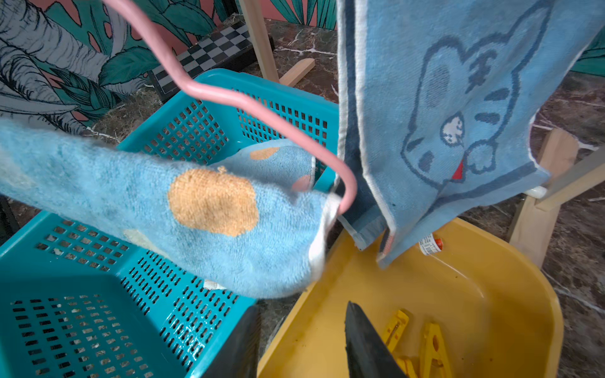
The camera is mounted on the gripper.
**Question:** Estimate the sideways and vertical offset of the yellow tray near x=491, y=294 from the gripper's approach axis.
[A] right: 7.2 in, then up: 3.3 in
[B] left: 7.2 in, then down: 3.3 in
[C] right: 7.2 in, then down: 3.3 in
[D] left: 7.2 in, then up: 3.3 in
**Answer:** C

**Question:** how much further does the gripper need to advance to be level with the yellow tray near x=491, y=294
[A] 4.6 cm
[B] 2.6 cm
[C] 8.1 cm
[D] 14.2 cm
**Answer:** C

